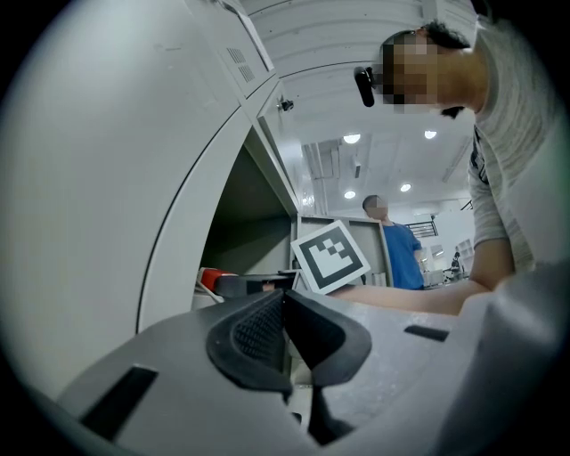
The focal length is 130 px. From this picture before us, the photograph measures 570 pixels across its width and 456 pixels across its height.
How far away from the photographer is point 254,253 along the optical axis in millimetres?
413

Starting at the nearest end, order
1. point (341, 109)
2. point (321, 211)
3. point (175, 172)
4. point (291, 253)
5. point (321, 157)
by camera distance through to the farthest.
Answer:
1. point (175, 172)
2. point (291, 253)
3. point (341, 109)
4. point (321, 157)
5. point (321, 211)

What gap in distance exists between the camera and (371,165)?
12.388 ft

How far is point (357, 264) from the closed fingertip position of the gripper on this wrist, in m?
0.069

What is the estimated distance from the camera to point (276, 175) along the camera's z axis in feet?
0.797

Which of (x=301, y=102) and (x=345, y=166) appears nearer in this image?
(x=301, y=102)

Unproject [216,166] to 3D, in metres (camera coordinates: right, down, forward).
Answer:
(-0.055, -0.050, 0.097)

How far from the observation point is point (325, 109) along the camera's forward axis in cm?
112.6

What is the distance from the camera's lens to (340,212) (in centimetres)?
567.1

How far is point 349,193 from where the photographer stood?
502.8cm

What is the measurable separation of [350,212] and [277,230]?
590.2cm

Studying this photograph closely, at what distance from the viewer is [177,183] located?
6.5 cm

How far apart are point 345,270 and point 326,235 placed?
42 millimetres

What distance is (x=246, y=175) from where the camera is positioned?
24.9cm

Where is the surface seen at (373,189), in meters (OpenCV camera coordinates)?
(3.449, -1.483, 4.580)

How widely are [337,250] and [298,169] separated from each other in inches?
14.48

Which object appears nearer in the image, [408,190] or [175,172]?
[175,172]

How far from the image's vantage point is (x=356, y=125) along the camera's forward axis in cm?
115.9

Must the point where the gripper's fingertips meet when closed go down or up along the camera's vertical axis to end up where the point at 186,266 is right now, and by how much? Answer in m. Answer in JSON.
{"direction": "up", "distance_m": 0.030}

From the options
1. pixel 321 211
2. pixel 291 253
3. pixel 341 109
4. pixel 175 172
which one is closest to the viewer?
pixel 175 172

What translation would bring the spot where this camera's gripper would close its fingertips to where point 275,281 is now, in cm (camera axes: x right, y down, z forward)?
(-1.9, 0.9, 3.7)

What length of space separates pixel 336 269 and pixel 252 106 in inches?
9.81

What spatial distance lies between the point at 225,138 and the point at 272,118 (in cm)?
16.4

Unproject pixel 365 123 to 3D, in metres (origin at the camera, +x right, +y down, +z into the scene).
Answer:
(0.883, -1.140, 1.122)

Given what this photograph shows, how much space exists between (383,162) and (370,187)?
3.677ft

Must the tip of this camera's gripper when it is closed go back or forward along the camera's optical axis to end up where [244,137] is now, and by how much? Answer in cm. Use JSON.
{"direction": "forward", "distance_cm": 2.8}
